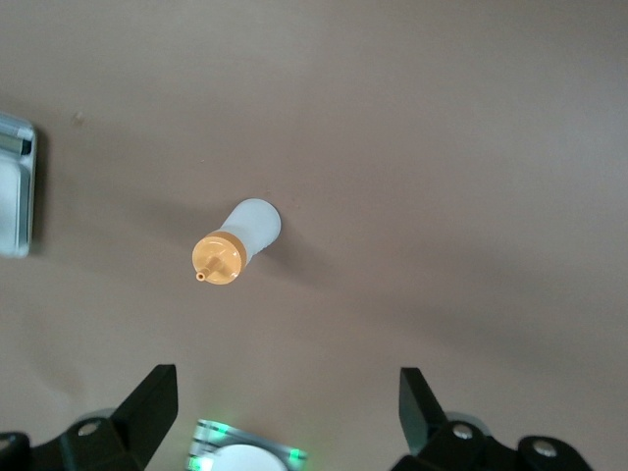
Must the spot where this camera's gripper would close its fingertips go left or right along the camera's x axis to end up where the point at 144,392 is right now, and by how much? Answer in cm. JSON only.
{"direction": "left", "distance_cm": 4.7}

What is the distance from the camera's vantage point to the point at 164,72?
0.493m

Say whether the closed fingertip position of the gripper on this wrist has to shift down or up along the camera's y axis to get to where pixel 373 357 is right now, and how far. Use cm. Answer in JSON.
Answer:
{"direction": "down", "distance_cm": 12.5}

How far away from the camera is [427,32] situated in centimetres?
44.4

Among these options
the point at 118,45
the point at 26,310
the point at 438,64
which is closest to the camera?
the point at 438,64

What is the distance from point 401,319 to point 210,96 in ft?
1.336

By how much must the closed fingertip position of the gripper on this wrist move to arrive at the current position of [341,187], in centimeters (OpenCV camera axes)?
(4.5, -12.6, 34.5)

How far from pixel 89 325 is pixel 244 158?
1.292 feet

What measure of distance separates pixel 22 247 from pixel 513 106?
71.2 cm

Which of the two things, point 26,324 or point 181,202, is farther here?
point 26,324

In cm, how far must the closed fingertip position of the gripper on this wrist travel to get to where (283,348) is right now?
44.8

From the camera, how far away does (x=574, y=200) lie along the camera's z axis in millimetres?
479

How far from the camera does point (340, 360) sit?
58.8 centimetres

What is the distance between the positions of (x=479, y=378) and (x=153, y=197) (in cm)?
55.2

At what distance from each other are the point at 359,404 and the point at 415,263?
256mm

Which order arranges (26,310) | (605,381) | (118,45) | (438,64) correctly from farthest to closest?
(26,310), (605,381), (118,45), (438,64)

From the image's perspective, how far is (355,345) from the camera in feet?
1.895

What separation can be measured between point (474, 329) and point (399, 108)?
1.075 ft

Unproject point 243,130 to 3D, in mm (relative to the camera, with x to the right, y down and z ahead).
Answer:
(-96, -142, 502)

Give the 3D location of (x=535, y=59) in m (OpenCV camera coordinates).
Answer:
(0.256, -0.208, 0.439)

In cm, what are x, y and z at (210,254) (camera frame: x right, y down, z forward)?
(-10.6, 1.8, 38.0)

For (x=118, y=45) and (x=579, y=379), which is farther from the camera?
(x=579, y=379)

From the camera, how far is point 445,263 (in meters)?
0.523

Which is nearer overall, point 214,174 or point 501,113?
point 501,113

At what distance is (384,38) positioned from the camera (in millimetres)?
451

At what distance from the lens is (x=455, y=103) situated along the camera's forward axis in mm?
463

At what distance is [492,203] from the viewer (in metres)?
0.493
